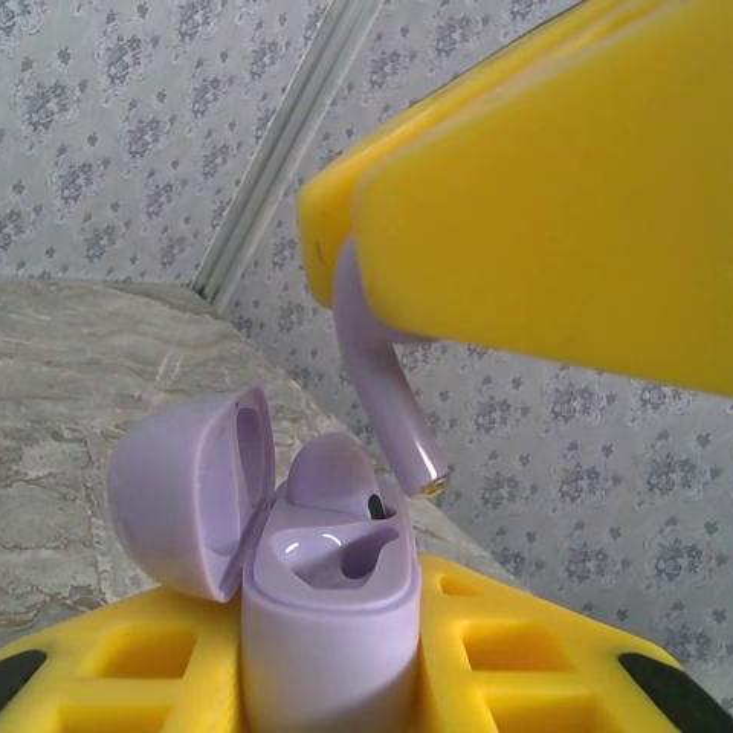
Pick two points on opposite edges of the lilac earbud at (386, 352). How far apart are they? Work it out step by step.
Actual size ≈ 2.8 cm
Opposite edges: (342, 253), (442, 478)
Size in pixels = √((442 - 342)² + (478 - 253)²) = 246 px
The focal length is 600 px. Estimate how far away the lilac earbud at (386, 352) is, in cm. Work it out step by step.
Depth = focal length · actual size / size in pixels = 600 · 2.8 / 246 = 6.8 cm
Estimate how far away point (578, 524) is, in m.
0.645
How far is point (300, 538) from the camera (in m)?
0.074
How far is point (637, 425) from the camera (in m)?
0.609
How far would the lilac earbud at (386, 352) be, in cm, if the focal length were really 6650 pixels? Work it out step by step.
Depth = focal length · actual size / size in pixels = 6650 · 2.8 / 246 = 75.7 cm
